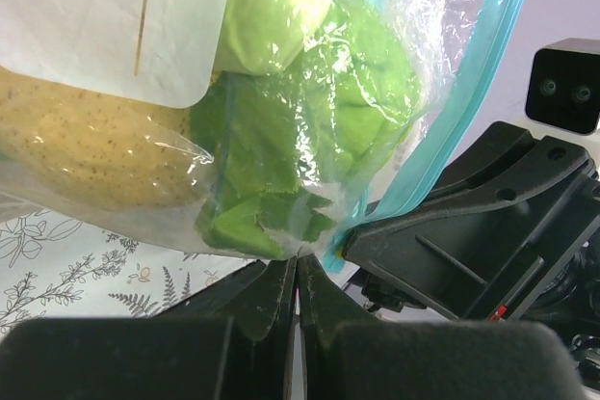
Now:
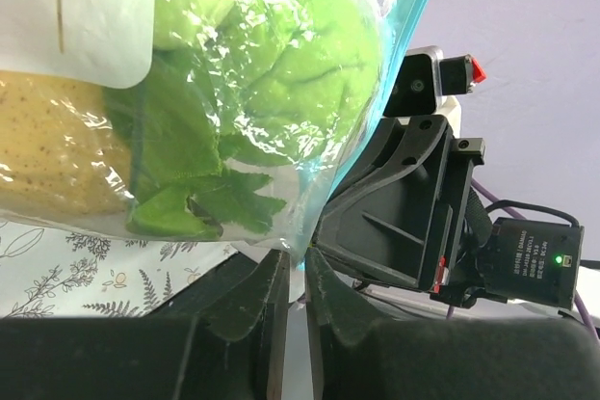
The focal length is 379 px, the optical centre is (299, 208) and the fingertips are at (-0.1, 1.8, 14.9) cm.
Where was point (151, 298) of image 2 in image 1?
[170, 295]
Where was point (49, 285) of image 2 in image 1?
[81, 271]
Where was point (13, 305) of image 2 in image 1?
[48, 285]
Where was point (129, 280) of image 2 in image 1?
[152, 275]
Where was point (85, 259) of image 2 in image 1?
[116, 251]
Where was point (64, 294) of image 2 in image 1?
[93, 281]
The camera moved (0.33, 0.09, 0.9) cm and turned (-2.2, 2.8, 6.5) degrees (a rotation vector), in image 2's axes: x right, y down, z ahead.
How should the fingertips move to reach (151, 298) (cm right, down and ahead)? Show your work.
Same point in image 1: (170, 295)
Lens distortion: small
Without the rotation = (170, 295) rotated by (2.2, -2.8, -6.5) degrees = (160, 296)
Shift in x = 160 - 151 = 9 px, too small to triangulate
Depth by eye: about 27.0 cm
Right of the camera = (x - centre x) * depth / focal length = (151 - 299) * 27.0 / 379 = -10.5 cm
Down from the camera = (y - centre y) * depth / focal length = (298 - 208) * 27.0 / 379 = 6.4 cm
From the fingertips = (right, down, depth) - fingertips = (-10.5, 6.4, 27.0) - (-0.1, 1.8, 14.9) = (-10.4, 4.6, 12.1) cm
Between the fingers? no
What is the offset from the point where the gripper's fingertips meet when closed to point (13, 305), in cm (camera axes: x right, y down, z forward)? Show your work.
Same point in image 1: (48, 285)
Lens distortion: small
Without the rotation = (48, 285) rotated by (2.2, -2.8, -6.5) degrees = (33, 302)
Shift in x = 33 - 13 = 20 px
Pixels from centre = 33 - 299 = -266 px
Depth = (focal length * move right - pixels from centre * move ahead) / shift = (379 * 0.33 - (-266) * 0.9) / 20 = (125.07 - (-239.4)) / 20 = 364.47 / 20 = 18.2 cm
Right of the camera: about -13.9 cm
Down from the camera: about 4.7 cm
From the fingertips = (right, down, depth) - fingertips = (-13.9, 4.7, 18.2) - (-0.1, 1.8, 14.9) = (-13.8, 2.9, 3.3) cm
Between the fingers? no
